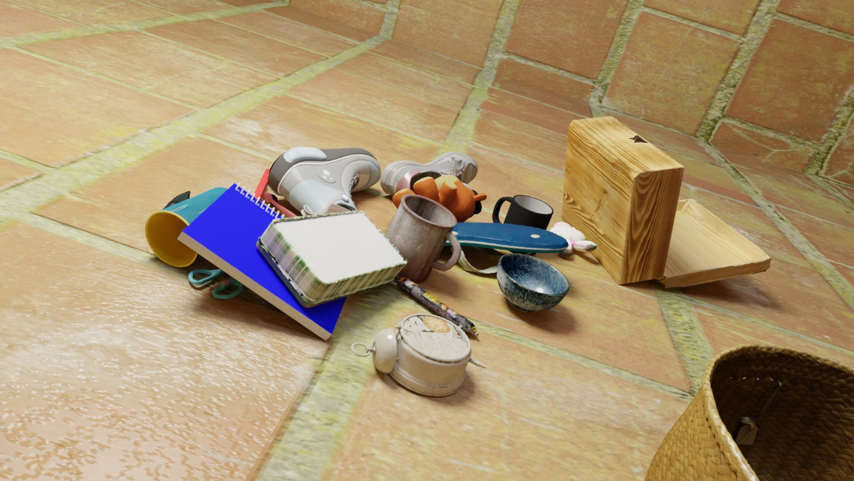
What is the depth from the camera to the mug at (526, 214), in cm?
114.4
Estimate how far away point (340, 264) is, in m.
0.797
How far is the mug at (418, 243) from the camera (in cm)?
92.2
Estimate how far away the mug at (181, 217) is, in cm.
82.3
